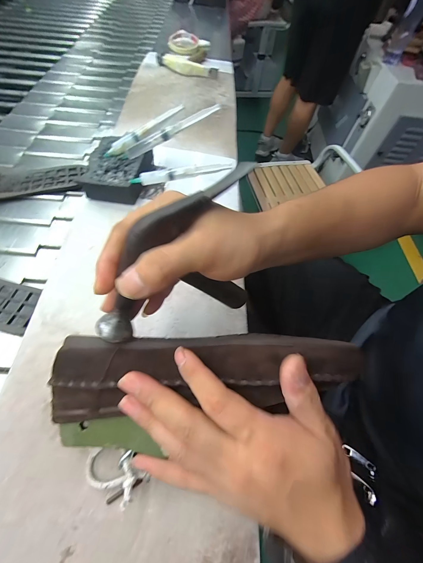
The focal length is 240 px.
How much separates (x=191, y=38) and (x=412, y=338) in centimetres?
100.5

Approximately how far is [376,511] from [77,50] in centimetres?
135.7

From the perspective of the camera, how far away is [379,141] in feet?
3.664

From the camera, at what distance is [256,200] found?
2.627 ft

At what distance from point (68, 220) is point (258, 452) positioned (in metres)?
0.445

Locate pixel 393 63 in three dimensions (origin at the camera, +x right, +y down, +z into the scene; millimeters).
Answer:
(791, -945, 1019)

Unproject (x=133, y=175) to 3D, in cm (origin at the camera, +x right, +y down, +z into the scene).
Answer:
(-11.7, -16.0, 35.5)

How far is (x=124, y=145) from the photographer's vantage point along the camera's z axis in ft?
1.192

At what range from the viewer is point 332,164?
4.420 ft

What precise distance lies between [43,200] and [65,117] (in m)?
0.318

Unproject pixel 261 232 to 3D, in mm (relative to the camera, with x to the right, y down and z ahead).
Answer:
(39, -38, 183)

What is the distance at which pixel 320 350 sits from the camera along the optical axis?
7.38 inches

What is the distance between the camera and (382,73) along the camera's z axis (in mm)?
1022

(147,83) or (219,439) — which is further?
(147,83)

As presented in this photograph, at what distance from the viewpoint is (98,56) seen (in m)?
0.801

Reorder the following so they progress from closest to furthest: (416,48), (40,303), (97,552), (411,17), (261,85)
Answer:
(97,552) → (40,303) → (411,17) → (416,48) → (261,85)

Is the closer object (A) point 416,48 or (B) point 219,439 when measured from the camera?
(B) point 219,439

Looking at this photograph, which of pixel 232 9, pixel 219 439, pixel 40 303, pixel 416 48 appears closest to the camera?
pixel 219 439

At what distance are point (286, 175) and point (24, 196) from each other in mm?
824

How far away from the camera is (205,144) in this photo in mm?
470

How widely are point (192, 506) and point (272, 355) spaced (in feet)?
0.491

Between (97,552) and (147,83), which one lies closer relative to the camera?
(97,552)

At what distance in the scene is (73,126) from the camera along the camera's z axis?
0.579 m
